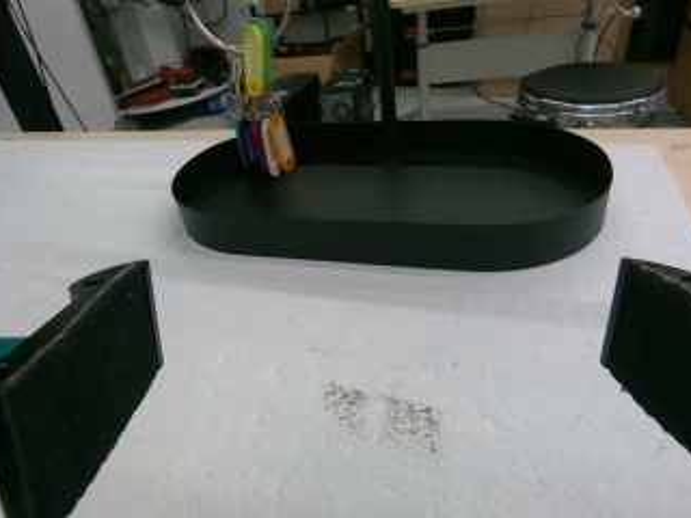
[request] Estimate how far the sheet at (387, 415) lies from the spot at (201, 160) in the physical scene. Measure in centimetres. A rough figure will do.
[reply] 27 centimetres.
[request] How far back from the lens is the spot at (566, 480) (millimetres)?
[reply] 162 millimetres.
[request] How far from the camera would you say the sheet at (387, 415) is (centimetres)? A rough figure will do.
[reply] 19 centimetres.
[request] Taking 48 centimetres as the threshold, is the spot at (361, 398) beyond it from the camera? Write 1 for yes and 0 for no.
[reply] 0
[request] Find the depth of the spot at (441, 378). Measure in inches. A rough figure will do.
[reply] 8 inches.
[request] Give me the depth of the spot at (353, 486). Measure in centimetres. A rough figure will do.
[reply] 17 centimetres.
